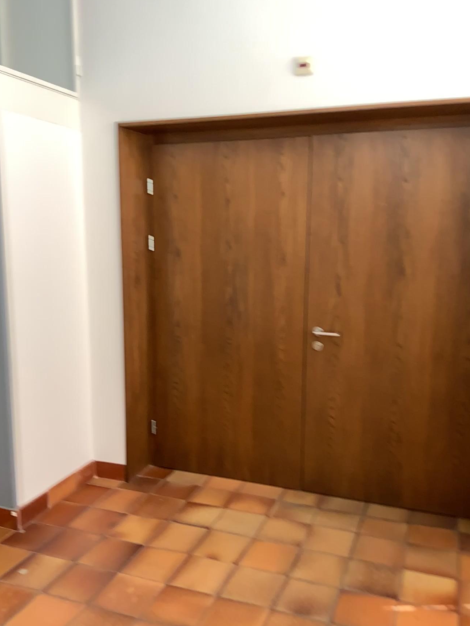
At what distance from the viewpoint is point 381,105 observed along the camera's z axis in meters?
2.86

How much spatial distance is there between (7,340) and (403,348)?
212cm

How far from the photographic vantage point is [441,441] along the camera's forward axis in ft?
10.6

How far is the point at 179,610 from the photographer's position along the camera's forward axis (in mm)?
2423

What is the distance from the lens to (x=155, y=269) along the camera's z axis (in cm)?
368

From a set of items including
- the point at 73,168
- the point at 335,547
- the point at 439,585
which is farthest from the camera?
the point at 73,168

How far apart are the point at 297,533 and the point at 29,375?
5.51 feet

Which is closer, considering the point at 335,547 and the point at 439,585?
the point at 439,585

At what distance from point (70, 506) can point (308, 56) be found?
9.06 feet

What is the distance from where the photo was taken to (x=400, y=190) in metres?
3.12

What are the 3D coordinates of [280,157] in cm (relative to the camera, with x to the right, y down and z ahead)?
(26, -89, 332)

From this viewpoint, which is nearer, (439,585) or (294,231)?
(439,585)

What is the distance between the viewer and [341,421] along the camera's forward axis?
342cm

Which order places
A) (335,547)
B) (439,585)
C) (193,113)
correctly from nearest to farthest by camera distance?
1. (439,585)
2. (335,547)
3. (193,113)

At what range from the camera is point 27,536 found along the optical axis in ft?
9.77

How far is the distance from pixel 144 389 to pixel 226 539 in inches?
46.6

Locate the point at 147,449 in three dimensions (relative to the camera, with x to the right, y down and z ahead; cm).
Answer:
(-59, 92, 387)

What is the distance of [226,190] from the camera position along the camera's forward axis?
11.3ft

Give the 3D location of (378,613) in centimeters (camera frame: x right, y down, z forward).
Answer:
(60, 126, 242)

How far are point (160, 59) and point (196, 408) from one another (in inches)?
82.4

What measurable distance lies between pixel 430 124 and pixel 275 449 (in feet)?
6.75

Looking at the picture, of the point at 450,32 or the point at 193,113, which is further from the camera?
the point at 193,113

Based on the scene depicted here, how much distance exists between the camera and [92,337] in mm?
3634
